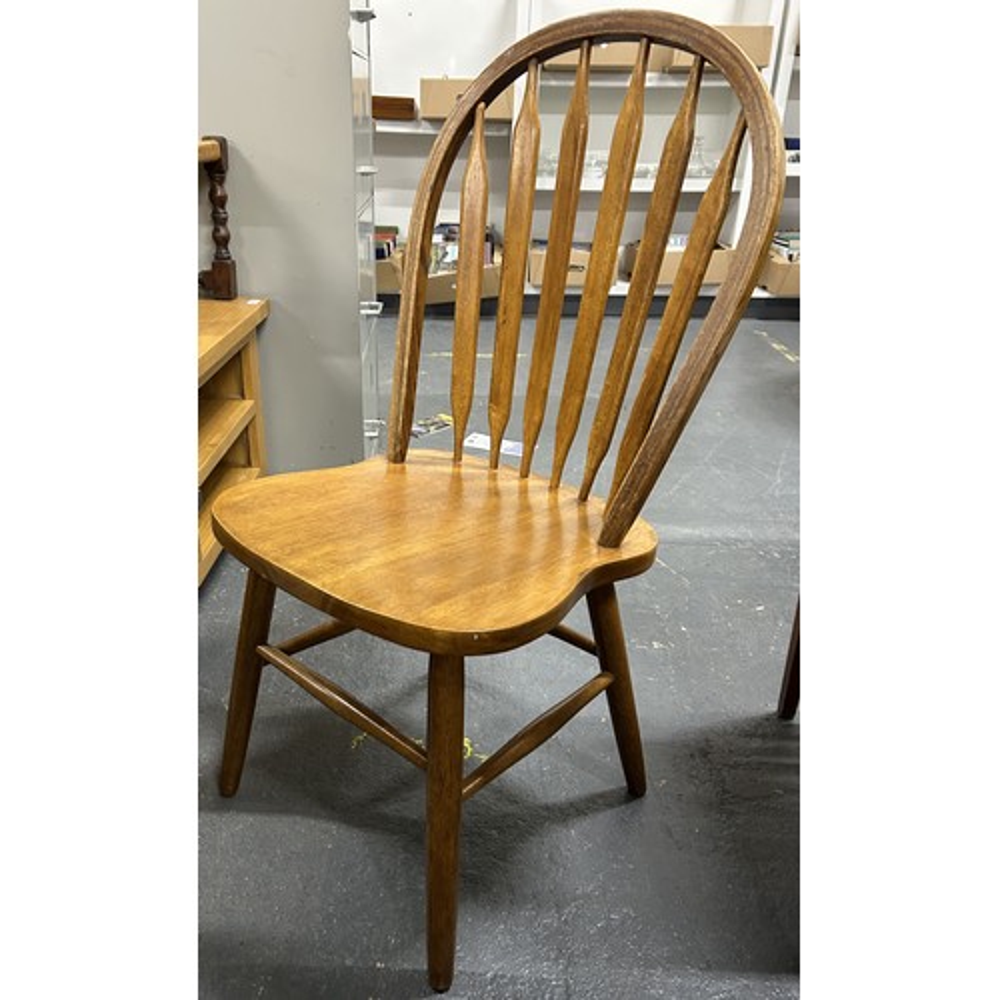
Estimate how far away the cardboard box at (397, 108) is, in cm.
363.5
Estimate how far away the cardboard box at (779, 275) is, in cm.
384.2
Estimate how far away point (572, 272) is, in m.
3.64
